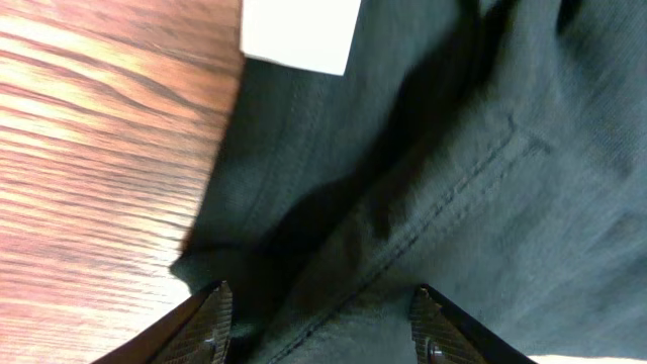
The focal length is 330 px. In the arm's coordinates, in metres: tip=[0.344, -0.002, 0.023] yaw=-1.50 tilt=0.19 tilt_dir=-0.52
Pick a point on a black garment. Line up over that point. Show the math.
Black garment: at (439, 170)
Spot straight below the gripper: (316, 267)
Gap right in the image: about 0.041 m
Gap up in the image: about 0.033 m
Image right, in the arm's axes = (cos(yaw), sin(yaw)) = (cos(-1.50), sin(-1.50)) = (0.071, -0.997)
Image up, in the arm's axes = (-sin(yaw), cos(yaw)) = (0.997, 0.071)
Move = gap right * image right + gap up * image up = 0.041 * (0.071, -0.997) + 0.033 * (0.997, 0.071) = (0.036, -0.039) m
Target = tip + move = (0.344, -0.002) + (0.036, -0.039) = (0.380, -0.041) m
Length of the move = sqrt(0.036^2 + (-0.039)^2) = 0.053 m
Already lined up (within 0.02 m)? 0.053 >= 0.02, so no
